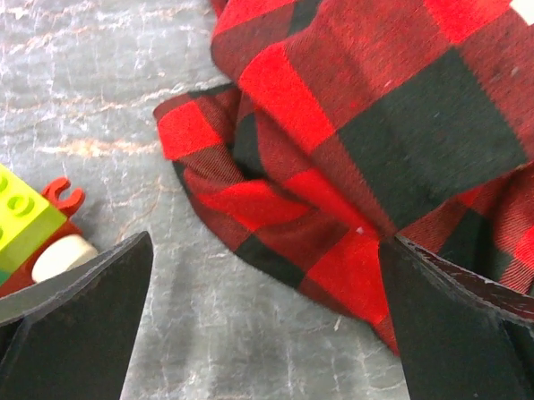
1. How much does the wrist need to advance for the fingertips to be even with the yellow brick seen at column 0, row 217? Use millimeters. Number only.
10
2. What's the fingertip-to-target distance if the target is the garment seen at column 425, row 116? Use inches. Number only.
2.9
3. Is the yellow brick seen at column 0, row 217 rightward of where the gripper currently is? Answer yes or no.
no
